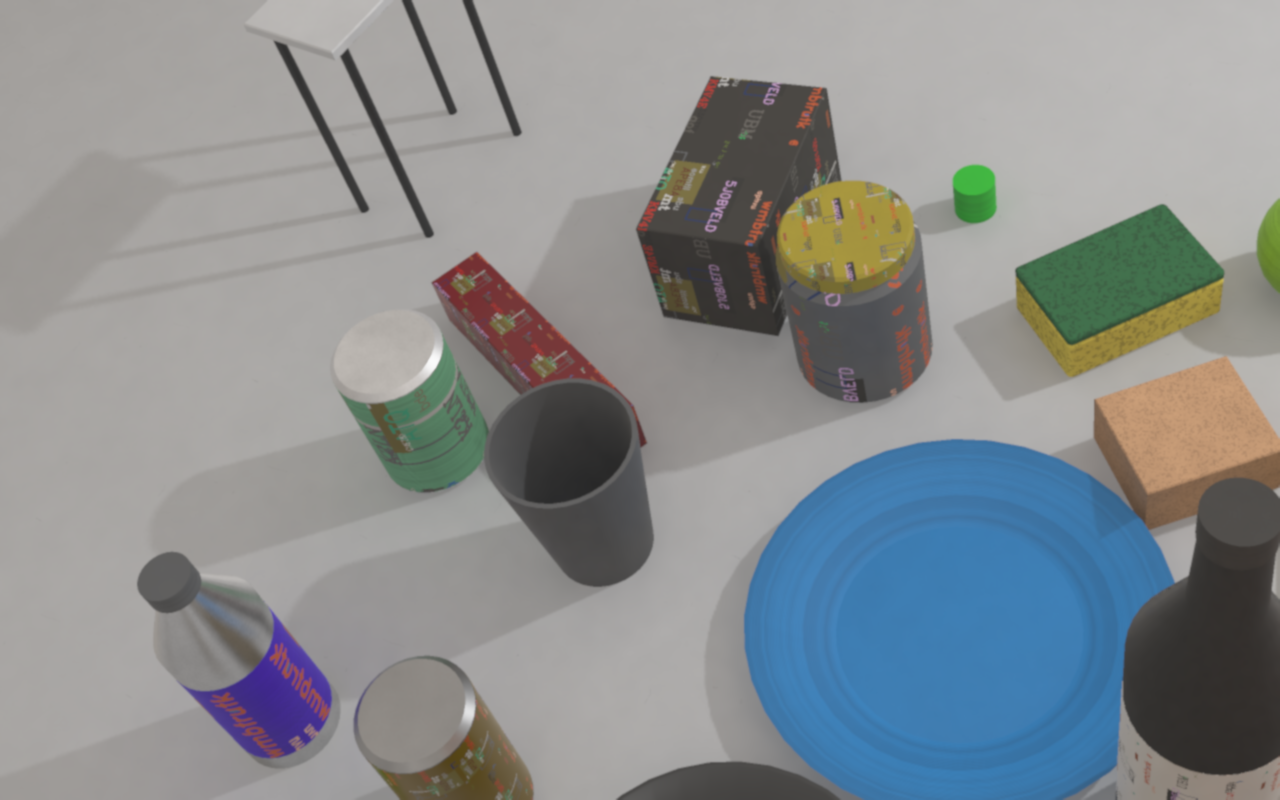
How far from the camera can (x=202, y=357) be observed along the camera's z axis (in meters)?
1.168

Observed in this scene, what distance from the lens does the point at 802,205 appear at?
961 mm

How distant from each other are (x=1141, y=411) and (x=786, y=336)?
0.246m

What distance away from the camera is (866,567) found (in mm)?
939

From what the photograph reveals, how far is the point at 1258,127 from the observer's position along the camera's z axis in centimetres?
108.3

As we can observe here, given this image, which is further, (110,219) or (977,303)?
(110,219)

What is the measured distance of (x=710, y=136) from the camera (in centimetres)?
105.9

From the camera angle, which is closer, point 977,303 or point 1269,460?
point 1269,460

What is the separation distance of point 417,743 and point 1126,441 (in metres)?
0.436

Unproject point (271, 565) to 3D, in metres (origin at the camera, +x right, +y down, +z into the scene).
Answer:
(-0.243, 0.109, 1.040)

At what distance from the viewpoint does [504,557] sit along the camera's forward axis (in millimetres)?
1004

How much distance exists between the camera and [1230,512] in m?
0.579

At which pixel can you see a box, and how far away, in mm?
(1184, 439), 902 mm

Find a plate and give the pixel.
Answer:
(951, 623)

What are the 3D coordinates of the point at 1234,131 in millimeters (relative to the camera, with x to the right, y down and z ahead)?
(410, -185, 1086)

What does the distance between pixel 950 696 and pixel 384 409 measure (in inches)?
14.88

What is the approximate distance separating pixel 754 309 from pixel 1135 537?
29.1cm

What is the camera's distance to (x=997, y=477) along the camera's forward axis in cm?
94.4

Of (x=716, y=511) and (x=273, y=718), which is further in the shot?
(x=716, y=511)
